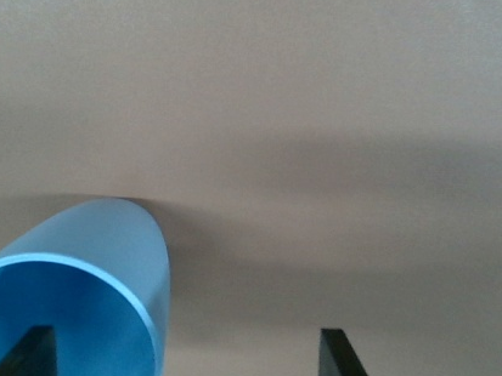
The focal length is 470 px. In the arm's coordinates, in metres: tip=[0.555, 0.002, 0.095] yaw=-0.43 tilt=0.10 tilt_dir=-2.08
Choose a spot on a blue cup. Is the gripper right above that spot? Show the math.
Blue cup: at (40, 278)
Where the gripper would land: (203, 239)
Error right in the picture: about -0.077 m
Error up in the picture: about -0.005 m
Picture right, in the arm's axes = (cos(yaw), sin(yaw)) = (cos(-0.43), sin(-0.43)) = (0.909, -0.417)
Picture up, in the arm's axes = (-sin(yaw), cos(yaw)) = (0.417, 0.909)
Move = error right * picture right + error up * picture up = -0.077 * (0.909, -0.417) + (-0.005) * (0.417, 0.909) = (-0.072, 0.028) m
Goal = tip + move = (0.555, 0.002) + (-0.072, 0.028) = (0.483, 0.030) m
Distance to move = sqrt((-0.072)^2 + 0.028^2) = 0.077 m
Lined up (within 0.02 m)? 0.077 >= 0.02, so no
